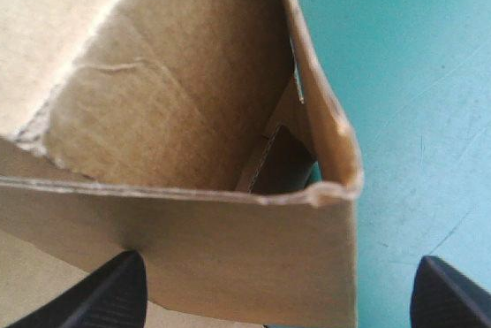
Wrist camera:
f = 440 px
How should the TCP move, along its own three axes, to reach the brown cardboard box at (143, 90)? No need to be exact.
Left 3 cm, up 5 cm, forward 1 cm.
